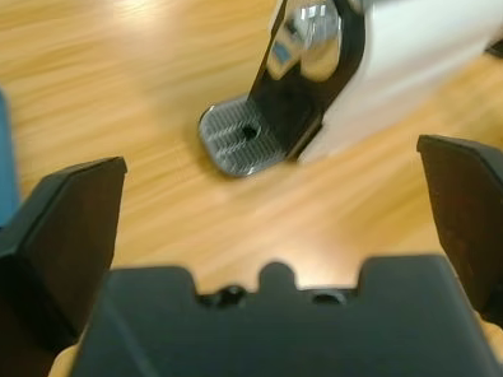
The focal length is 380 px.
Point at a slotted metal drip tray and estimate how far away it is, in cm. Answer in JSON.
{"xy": [243, 148], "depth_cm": 39.5}
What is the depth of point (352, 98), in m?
0.30
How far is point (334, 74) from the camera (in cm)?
28.9
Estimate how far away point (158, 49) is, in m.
0.44
